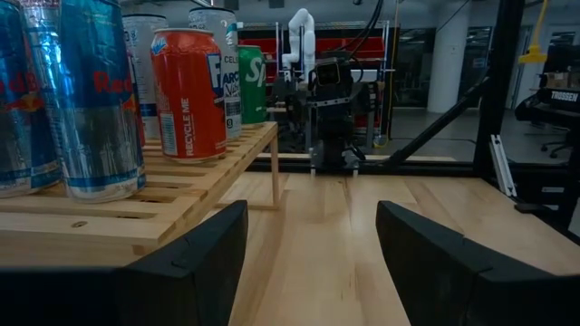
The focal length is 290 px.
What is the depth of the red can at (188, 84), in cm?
25.8
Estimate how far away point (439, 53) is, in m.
4.74
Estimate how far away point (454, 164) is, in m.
0.78
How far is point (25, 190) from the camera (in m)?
0.21
